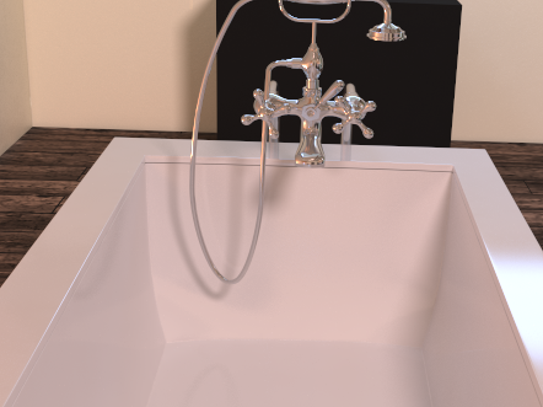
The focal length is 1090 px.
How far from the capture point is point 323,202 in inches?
88.2

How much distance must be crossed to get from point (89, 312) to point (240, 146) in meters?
0.74

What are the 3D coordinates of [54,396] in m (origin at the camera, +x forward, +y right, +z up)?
(1.45, -0.28, -0.25)

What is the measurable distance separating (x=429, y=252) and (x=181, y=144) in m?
0.57

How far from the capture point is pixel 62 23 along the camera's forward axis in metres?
5.10

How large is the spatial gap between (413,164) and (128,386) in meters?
0.73

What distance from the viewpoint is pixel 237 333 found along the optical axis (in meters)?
2.26

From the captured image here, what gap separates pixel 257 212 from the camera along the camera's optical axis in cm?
225

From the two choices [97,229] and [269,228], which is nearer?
[97,229]

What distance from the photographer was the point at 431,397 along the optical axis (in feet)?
6.60

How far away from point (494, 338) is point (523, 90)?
3681 millimetres

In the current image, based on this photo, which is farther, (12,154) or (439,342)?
(12,154)

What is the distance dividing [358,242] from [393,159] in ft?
0.62

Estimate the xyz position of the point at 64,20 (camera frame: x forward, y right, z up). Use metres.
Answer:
(5.09, -0.93, 0.82)

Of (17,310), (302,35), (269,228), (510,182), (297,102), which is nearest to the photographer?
(17,310)

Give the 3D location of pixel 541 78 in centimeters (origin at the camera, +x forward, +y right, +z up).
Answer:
(507, 127, 59)

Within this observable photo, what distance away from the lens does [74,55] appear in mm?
5142

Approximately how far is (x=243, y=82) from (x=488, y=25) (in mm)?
1528

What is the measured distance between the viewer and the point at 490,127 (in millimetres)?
5159

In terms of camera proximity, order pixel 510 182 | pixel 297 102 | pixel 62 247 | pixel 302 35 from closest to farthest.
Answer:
1. pixel 62 247
2. pixel 297 102
3. pixel 302 35
4. pixel 510 182

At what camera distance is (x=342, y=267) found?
2255 millimetres

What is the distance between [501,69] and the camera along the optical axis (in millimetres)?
5063

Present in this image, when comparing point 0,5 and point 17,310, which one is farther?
point 0,5
